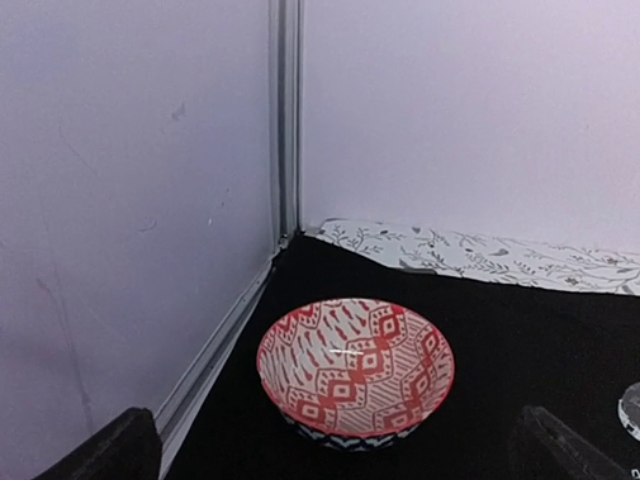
Estimate the camera's range to the spot at (482,71). (Unit: centimeters) Tell me briefly.
41.9cm, roughly.

Along the camera's viewing axis, how much farther is the spot at (370,223) than the spot at (28,451)? (Unit: centimeters) Tell me briefly.
Estimated 34.3cm.

Please tell me the depth of the spot at (266,9) as seen from the camera. (Unit: centimeters) Answer in a sentence.
I'd estimate 41.6cm.

What is the distance between the camera and the spot at (473,431)? (Unit: centimeters) Answer in a sentence.
It's about 25.1cm away.

